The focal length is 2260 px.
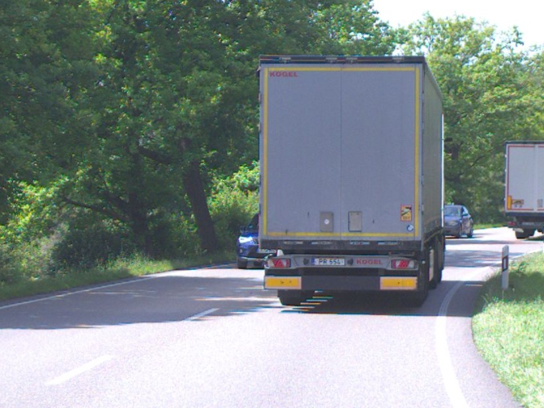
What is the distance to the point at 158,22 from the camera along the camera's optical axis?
65.1 m

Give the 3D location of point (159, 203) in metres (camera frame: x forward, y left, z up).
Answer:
(66.36, 3.29, 0.02)

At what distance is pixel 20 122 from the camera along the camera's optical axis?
4231 cm

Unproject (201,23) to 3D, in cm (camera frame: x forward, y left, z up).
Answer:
(6578, 203, 520)

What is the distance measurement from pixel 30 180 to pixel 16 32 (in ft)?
27.5

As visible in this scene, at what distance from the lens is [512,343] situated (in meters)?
26.2

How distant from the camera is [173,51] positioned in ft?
203

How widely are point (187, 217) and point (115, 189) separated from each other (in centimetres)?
242

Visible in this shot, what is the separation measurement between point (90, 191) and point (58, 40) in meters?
16.3

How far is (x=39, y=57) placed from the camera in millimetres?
48320

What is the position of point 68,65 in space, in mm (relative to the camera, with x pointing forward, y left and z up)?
(46703, 4202, 2840)

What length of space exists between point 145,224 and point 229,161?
10284 millimetres

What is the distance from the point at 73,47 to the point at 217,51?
16008 mm

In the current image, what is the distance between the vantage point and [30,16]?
44.6 meters

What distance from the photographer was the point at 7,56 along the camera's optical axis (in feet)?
147

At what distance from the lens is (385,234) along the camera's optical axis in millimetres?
34171

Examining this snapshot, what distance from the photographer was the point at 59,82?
146 ft
